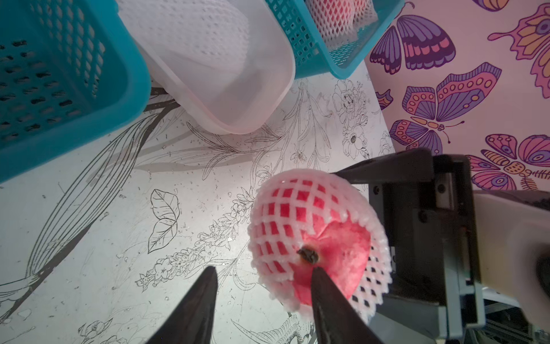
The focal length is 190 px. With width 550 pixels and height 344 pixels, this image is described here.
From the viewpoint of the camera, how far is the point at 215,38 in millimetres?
273

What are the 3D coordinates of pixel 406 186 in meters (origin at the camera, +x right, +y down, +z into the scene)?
(0.109, 0.013, 0.149)

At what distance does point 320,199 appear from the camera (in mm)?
97

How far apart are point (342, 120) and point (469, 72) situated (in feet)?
0.972

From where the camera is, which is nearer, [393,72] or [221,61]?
[221,61]

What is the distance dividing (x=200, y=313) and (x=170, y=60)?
0.850 ft

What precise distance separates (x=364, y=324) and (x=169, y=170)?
0.749 ft

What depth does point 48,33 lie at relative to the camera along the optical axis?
0.169m

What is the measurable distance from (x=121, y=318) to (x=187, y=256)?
0.077 meters

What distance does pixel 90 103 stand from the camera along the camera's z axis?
188 millimetres

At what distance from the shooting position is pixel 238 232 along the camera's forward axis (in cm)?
27.4

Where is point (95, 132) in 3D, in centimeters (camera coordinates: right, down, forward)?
(-10.1, -2.0, 11.4)

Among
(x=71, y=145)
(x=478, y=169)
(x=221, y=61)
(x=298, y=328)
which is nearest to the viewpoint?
(x=71, y=145)

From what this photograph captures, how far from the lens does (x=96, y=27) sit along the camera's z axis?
4.92 inches

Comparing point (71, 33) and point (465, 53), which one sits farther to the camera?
point (465, 53)

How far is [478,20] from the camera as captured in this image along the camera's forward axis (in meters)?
0.380

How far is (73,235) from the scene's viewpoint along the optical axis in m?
0.181
